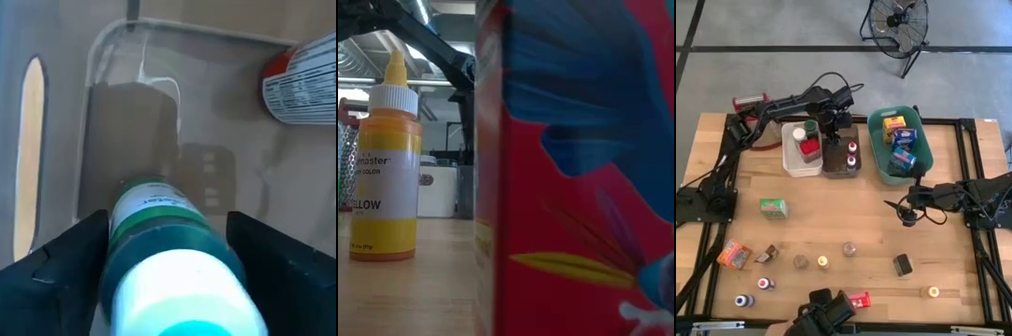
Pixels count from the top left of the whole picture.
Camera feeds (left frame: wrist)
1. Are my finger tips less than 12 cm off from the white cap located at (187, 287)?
Yes
